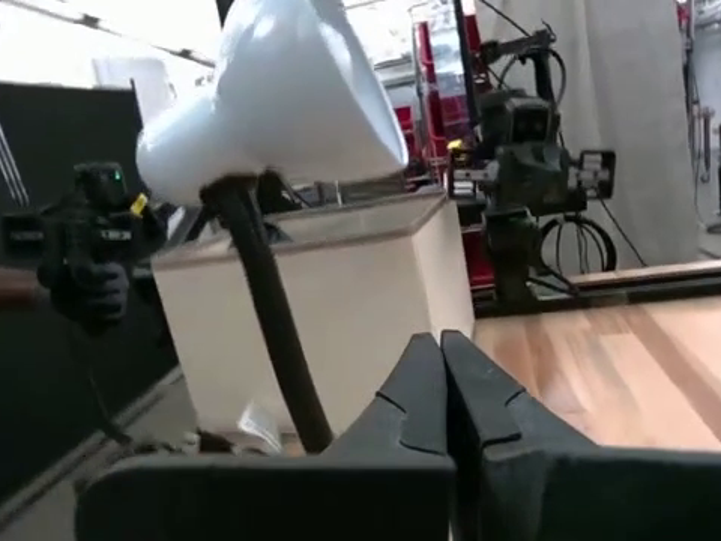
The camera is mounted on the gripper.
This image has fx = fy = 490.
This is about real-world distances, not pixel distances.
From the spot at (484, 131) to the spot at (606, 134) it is 2.0 m.
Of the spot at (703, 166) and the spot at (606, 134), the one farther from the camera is the spot at (703, 166).
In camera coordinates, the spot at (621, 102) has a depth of 2.2 m.
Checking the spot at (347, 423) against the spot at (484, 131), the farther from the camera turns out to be the spot at (484, 131).
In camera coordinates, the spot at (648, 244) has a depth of 2.4 m.
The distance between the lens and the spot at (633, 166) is 2.3 m.
